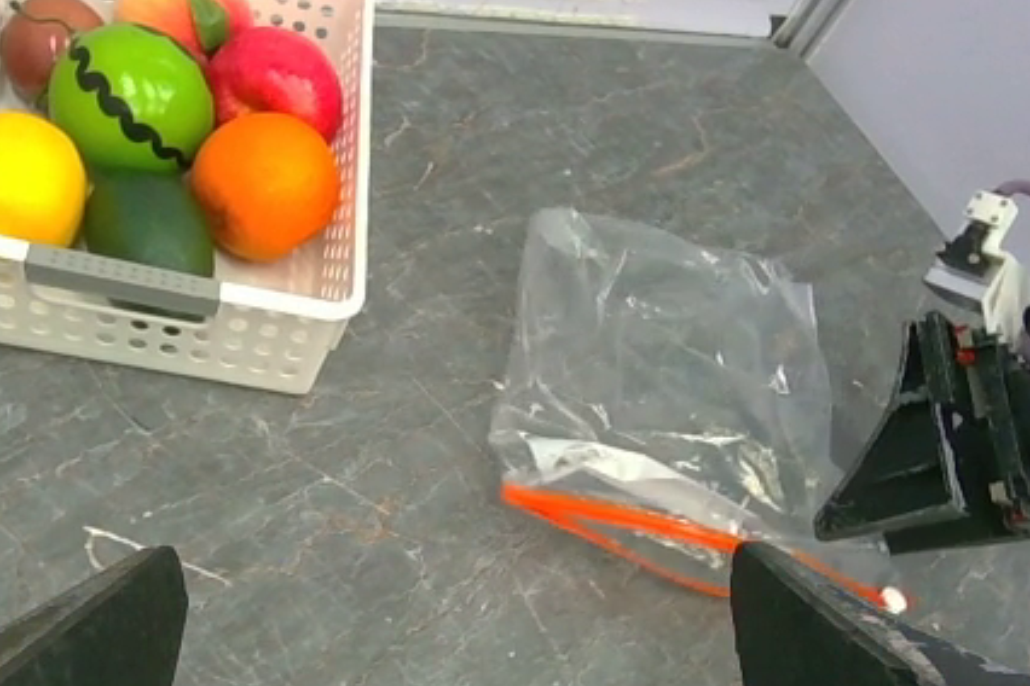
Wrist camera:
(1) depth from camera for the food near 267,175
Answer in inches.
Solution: About 18.9 inches.
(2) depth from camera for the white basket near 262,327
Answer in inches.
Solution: About 17.4 inches.
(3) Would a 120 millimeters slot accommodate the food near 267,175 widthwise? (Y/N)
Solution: Y
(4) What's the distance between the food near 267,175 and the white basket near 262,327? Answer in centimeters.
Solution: Looks like 9.2 centimeters.
